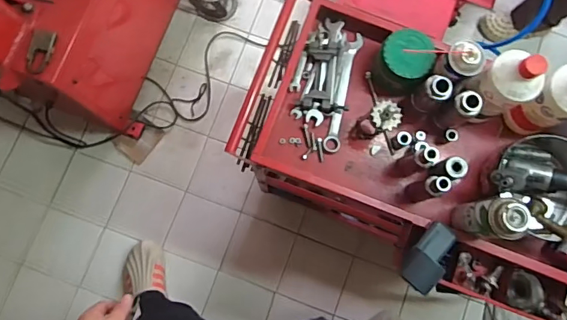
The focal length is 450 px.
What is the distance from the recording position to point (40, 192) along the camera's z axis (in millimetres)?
1551

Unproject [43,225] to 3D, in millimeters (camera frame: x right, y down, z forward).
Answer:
(-805, 220, 1530)

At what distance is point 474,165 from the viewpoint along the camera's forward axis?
0.945 metres

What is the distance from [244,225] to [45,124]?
2.518 ft

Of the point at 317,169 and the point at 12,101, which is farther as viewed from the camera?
the point at 12,101

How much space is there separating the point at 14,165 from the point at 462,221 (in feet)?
4.729

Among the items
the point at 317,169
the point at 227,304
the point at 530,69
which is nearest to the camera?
the point at 530,69

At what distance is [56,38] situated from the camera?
3.470 feet

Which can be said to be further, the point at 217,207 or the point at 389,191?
the point at 217,207

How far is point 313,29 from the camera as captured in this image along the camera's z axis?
0.933m

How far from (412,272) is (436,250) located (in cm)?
7.4

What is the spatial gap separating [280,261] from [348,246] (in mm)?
235

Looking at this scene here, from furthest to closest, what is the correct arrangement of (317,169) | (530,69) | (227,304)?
1. (227,304)
2. (317,169)
3. (530,69)

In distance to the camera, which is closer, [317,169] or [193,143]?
[317,169]

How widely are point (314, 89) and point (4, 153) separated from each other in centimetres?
122.3

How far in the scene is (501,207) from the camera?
0.733 m

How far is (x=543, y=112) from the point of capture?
0.806 m

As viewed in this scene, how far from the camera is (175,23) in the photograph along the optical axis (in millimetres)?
1658

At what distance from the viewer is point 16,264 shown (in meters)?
1.533

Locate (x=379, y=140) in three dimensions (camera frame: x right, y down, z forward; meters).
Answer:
(0.192, -0.039, 0.911)

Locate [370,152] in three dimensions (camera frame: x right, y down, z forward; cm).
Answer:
(17.4, -1.5, 90.7)

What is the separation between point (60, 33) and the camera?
1.074 metres

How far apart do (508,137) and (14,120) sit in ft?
5.037
